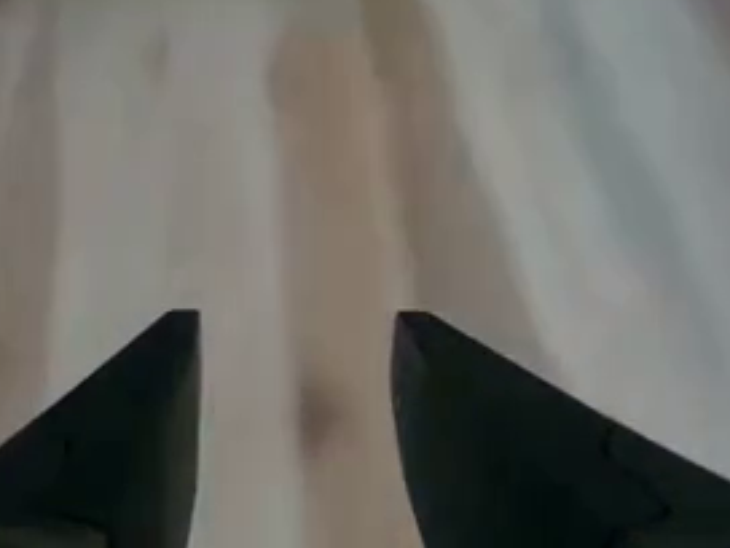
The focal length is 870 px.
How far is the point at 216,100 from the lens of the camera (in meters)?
0.36

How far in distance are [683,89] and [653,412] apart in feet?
0.43

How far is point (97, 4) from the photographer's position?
1.353 feet

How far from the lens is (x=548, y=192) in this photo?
31.9 centimetres

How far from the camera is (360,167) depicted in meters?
0.33

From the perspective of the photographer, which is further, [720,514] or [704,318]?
[704,318]

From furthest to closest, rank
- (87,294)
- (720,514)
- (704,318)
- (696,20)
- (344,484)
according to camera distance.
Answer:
(696,20)
(87,294)
(704,318)
(344,484)
(720,514)

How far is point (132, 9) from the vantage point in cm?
40.8

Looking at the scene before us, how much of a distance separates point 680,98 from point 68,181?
0.24 meters

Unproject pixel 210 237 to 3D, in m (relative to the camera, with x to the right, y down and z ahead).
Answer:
(-0.059, -0.014, 0.322)

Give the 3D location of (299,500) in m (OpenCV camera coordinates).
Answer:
(-0.021, 0.067, 0.264)

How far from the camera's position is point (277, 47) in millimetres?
378

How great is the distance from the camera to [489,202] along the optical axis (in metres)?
0.32

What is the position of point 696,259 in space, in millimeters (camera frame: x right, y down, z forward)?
(103, -6, 298)

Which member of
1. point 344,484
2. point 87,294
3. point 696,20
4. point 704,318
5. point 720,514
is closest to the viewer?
point 720,514

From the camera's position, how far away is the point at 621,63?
0.35 metres

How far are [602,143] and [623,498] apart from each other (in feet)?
0.91

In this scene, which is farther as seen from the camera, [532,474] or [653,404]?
[653,404]

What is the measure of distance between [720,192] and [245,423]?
6.91 inches

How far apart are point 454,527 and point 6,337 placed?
0.26m

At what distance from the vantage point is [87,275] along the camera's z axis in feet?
1.04

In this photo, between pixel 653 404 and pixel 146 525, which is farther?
pixel 653 404

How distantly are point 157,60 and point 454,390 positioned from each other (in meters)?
0.33
